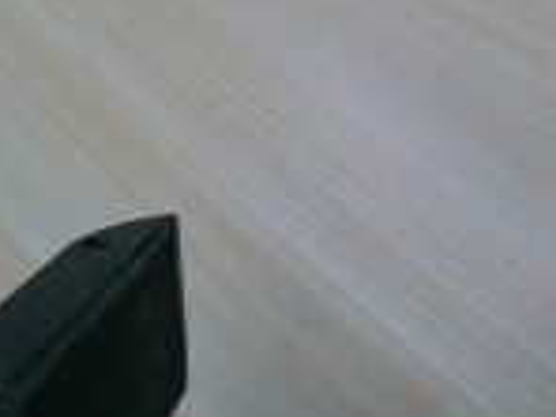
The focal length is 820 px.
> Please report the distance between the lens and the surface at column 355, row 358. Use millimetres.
132 millimetres
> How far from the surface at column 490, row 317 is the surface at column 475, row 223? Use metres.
0.018 metres
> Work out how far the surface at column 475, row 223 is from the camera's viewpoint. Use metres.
0.139 metres
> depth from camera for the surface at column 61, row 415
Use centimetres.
7.1 centimetres
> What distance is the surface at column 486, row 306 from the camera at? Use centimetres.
13.1 centimetres
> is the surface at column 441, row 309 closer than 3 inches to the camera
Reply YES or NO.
NO
